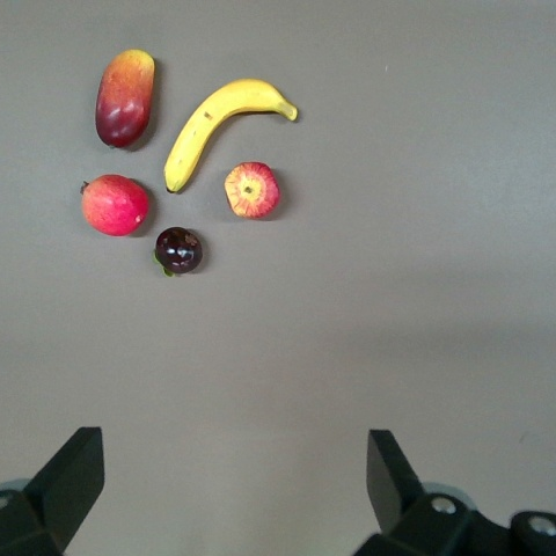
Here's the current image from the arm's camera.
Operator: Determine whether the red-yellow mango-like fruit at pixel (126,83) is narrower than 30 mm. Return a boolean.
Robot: False
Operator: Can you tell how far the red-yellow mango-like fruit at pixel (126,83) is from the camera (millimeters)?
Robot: 540 mm.
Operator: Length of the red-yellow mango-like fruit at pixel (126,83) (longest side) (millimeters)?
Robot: 115 mm.
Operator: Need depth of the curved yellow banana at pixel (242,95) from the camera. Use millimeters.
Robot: 549 mm.
